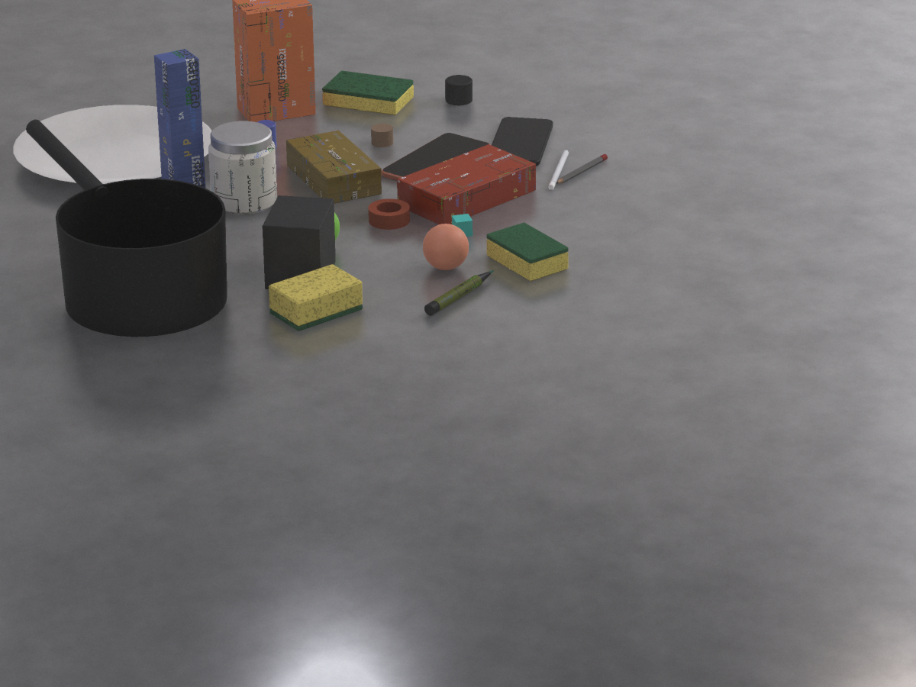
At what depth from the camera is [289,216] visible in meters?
3.228

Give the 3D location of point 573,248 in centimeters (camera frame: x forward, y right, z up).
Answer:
(334.3, 14.4, 11.9)

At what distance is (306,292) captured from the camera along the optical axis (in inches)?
124.08

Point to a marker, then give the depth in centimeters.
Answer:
[456, 293], 320.6 centimeters

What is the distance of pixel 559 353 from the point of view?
309.4cm

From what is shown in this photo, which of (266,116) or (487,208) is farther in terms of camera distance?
(266,116)

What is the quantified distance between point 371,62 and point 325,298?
834 millimetres

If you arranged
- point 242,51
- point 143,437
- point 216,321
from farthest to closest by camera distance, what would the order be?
point 242,51 > point 216,321 > point 143,437

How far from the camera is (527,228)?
3324 millimetres

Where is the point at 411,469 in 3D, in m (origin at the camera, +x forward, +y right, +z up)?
(2.859, -0.049, -0.135)

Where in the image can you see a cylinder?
(382, 135)

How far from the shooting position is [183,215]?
10.714 ft

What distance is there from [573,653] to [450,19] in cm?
170.8

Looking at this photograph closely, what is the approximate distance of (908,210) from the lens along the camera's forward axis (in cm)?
343.8

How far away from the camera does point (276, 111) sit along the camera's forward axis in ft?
12.156

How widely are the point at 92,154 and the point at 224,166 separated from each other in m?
0.279

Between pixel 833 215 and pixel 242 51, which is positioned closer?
pixel 833 215

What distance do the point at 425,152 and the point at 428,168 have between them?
126 mm

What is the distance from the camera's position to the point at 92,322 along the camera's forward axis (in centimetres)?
314.5
